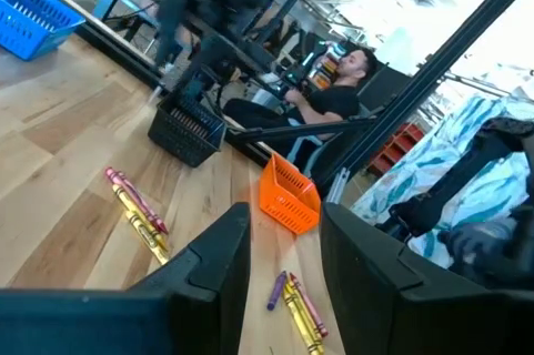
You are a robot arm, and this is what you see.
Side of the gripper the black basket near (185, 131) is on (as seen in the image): left
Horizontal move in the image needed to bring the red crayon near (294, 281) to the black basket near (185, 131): left.
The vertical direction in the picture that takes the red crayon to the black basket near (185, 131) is up.
